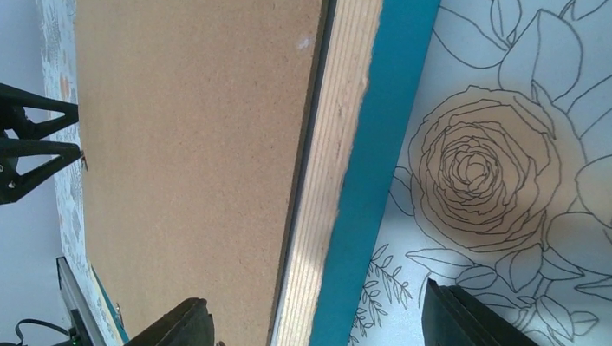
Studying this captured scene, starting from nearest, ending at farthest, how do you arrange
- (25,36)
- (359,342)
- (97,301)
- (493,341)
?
(493,341) < (359,342) < (97,301) < (25,36)

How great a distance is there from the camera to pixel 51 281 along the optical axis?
816 millimetres

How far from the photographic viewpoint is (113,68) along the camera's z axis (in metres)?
0.27

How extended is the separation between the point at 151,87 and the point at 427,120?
173 millimetres

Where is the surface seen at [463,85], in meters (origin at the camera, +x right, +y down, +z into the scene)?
(0.037, -0.021, 0.088)

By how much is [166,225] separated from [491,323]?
0.19m

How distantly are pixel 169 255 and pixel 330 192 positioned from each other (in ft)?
0.48

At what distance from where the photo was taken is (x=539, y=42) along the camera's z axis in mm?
75

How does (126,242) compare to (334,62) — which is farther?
(126,242)

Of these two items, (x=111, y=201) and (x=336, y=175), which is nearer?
(x=336, y=175)

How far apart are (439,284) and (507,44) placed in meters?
0.06

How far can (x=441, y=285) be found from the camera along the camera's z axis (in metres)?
0.09

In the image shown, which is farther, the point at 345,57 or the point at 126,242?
the point at 126,242

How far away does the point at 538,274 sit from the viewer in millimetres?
78

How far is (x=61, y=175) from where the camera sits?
25.41 inches

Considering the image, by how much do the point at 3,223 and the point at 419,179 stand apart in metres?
0.90

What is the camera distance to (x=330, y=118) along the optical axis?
10.7cm

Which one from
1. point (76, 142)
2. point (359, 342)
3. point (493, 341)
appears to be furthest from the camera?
point (76, 142)

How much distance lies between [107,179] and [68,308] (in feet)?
1.88

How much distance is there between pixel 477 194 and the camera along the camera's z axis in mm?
87

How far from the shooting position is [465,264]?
0.09 metres

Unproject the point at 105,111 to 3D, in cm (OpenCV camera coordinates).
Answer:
(-16.0, -4.9, 29.8)

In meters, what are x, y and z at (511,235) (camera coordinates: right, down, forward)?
(0.046, 0.014, 0.082)
